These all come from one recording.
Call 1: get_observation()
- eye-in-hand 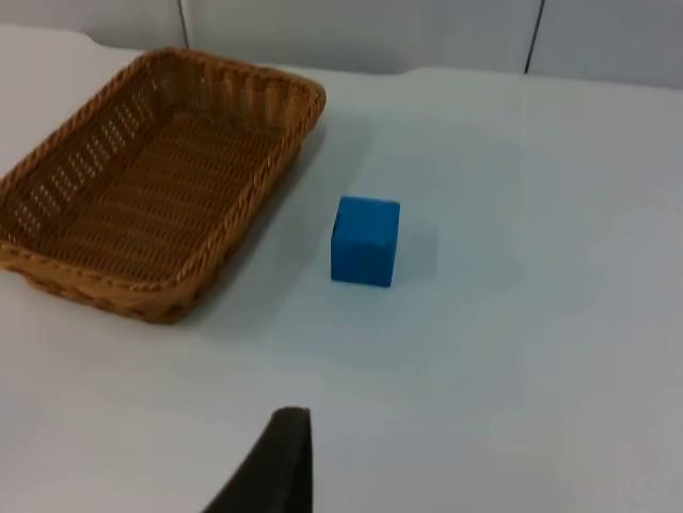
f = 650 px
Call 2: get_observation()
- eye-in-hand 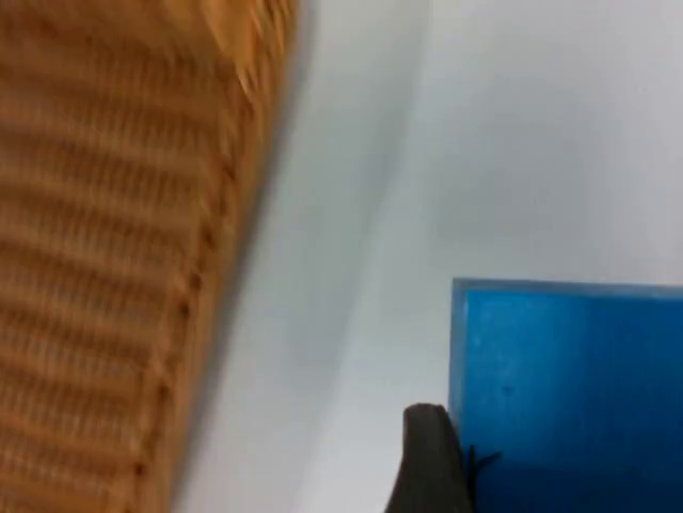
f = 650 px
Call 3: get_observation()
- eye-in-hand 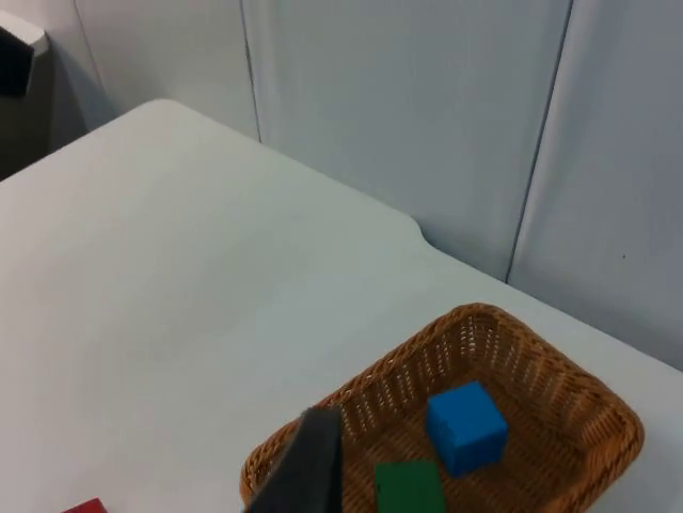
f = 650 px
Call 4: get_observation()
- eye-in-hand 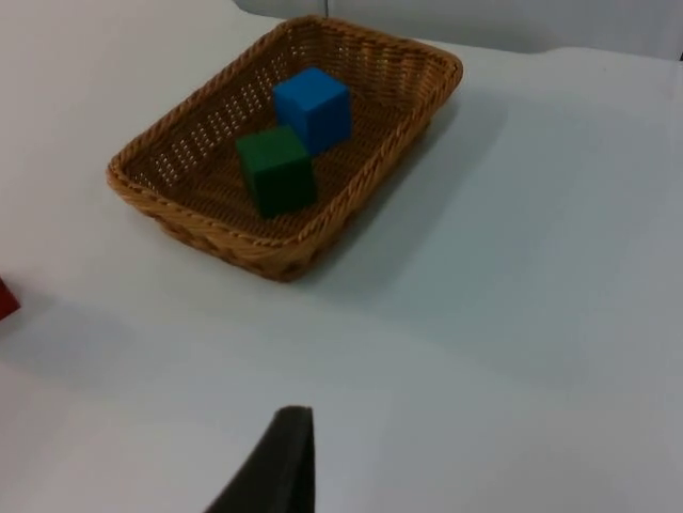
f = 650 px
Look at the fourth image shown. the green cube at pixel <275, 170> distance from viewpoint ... 51.2cm.
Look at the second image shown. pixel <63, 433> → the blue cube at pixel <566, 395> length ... 24.0cm.
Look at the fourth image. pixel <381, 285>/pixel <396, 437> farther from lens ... Pixel <381, 285>.
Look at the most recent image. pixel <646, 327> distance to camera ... 46.9cm.
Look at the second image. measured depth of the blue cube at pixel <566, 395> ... 9.8cm.
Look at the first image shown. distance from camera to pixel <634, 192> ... 60.5cm.
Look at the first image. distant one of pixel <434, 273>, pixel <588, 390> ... Pixel <434, 273>.
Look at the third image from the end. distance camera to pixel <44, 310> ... 28.4cm.
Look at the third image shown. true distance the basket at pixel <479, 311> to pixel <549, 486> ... 16.4cm.
